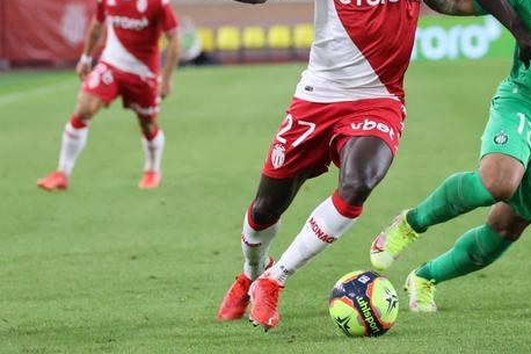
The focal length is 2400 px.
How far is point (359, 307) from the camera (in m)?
10.84
